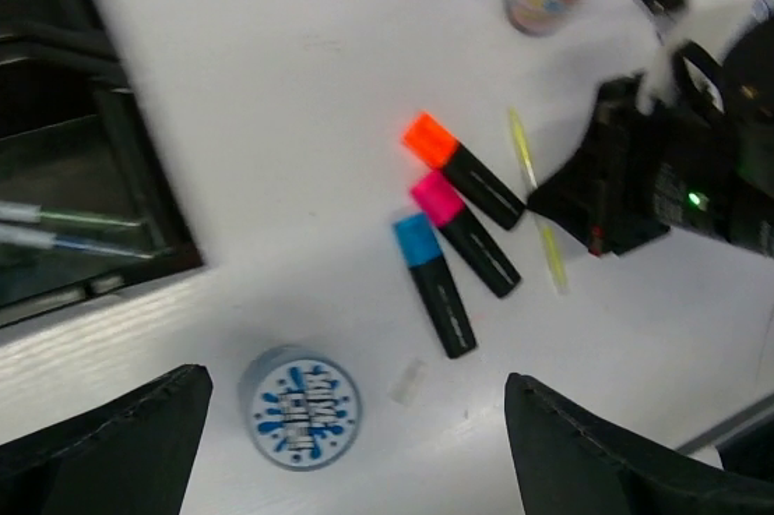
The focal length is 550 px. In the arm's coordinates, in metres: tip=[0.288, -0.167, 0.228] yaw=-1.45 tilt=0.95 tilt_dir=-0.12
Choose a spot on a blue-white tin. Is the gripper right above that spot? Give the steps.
Blue-white tin: at (299, 406)
Spot straight below the gripper: (273, 359)
Offset right in the picture ≈ 0.013 m
Offset up in the picture ≈ -0.026 m
Picture right, in the arm's axes = (cos(yaw), sin(yaw)) = (cos(-1.45), sin(-1.45)) = (0.121, -0.993)
Picture up, in the arm's axes = (-sin(yaw), cos(yaw)) = (0.993, 0.121)
Move = offset right · picture right + offset up · picture up = 0.013 · (0.121, -0.993) + (-0.026) · (0.993, 0.121) = (-0.024, -0.016) m
New position = tip + move = (0.288, -0.167) + (-0.024, -0.016) = (0.264, -0.183) m
Length of the move = √((-0.024)² + (-0.016)²) = 0.029 m
Lined up (within 0.02 m)? 0.029 ≥ 0.02, so no
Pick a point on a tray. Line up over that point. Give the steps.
Tray: at (56, 148)
Spot straight below the gripper: (273, 359)
Offset right in the picture ≈ -0.120 m
Offset up in the picture ≈ 0.121 m
Picture right, in the arm's axes = (cos(yaw), sin(yaw)) = (cos(-1.45), sin(-1.45)) = (0.121, -0.993)
Picture up, in the arm's axes = (-sin(yaw), cos(yaw)) = (0.993, 0.121)
Move = offset right · picture right + offset up · picture up = -0.120 · (0.121, -0.993) + 0.121 · (0.993, 0.121) = (0.106, 0.134) m
New position = tip + move = (0.288, -0.167) + (0.106, 0.134) = (0.394, -0.033) m
Length of the move = √(0.106² + 0.134²) = 0.171 m
Lined up before moving (within 0.02 m)? 0.171 ≥ 0.02, so no
